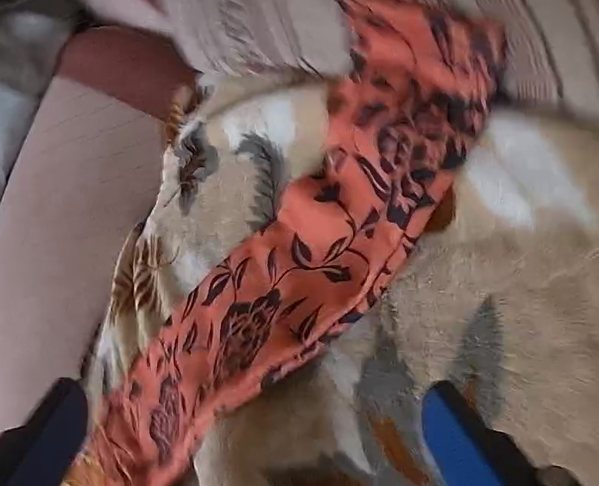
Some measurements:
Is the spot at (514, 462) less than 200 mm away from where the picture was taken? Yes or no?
Yes.
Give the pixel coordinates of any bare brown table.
I don't see the bare brown table anywhere in the frame.
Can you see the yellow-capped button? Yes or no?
No.
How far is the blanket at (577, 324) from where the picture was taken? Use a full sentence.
The depth at the blanket at (577, 324) is 157 mm.
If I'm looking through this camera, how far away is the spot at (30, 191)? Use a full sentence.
The distance from the camera to the spot at (30, 191) is 598 mm.
